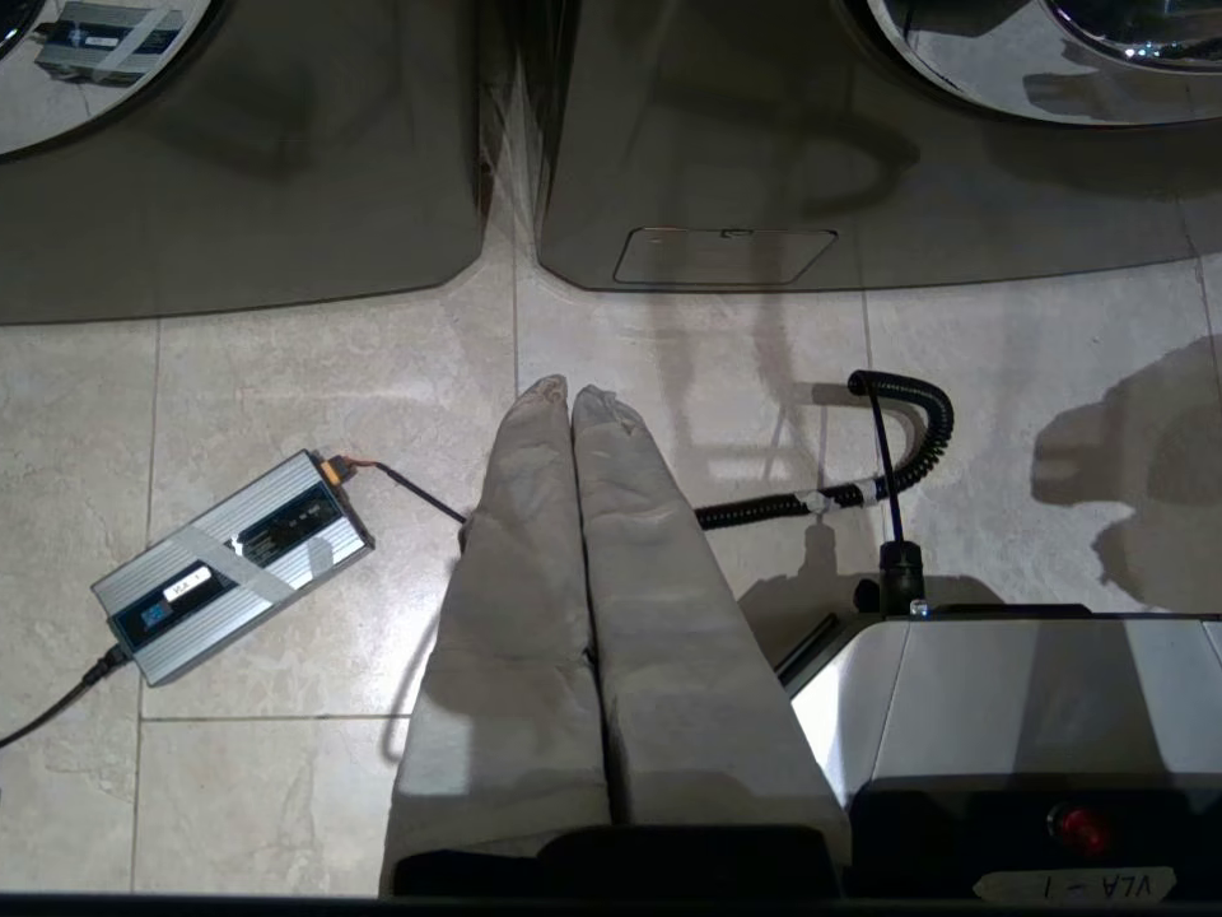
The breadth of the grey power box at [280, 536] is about 10.1 centimeters.
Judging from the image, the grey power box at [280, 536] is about 21.8 centimeters long.
